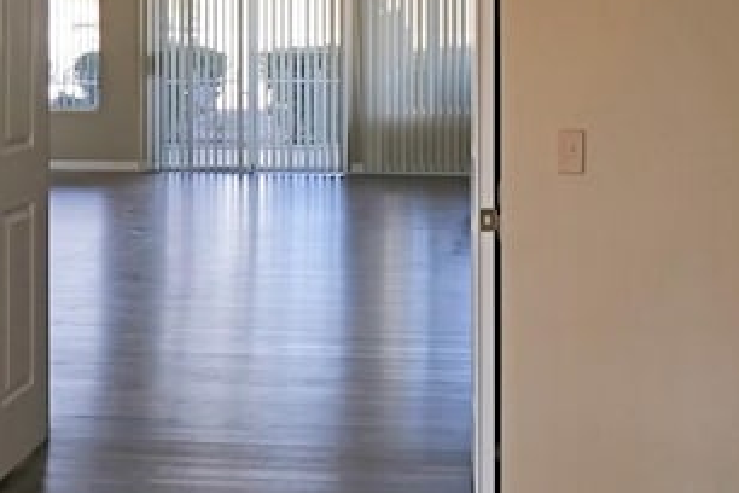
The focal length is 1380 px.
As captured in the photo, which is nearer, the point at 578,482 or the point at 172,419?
the point at 578,482

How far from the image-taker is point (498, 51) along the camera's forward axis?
3.24 m

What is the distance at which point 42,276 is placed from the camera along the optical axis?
14.8 feet

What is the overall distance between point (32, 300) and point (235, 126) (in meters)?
10.4

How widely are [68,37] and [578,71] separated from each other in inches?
491

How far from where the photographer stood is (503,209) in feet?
10.8

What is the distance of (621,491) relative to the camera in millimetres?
3278

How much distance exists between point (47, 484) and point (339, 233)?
583 cm

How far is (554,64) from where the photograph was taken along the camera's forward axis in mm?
3220

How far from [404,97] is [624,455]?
443 inches

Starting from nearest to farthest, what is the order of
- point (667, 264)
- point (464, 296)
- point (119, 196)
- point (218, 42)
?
point (667, 264) < point (464, 296) < point (119, 196) < point (218, 42)

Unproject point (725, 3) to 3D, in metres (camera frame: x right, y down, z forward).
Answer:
(0.83, -0.57, 3.15)

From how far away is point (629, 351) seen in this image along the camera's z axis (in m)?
3.25

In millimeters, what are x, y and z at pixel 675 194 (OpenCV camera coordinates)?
(723, -123, 3210)

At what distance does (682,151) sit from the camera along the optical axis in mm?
3201

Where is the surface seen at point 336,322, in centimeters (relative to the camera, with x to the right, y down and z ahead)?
(-15, 37, 671)

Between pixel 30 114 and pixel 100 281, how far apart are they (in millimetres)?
3687

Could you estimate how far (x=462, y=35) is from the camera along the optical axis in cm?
1422

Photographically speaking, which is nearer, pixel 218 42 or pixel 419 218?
pixel 419 218

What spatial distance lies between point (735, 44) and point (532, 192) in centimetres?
59

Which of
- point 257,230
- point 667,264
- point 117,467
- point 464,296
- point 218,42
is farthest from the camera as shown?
point 218,42

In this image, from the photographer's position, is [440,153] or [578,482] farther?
[440,153]

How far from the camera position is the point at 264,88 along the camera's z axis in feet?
47.9
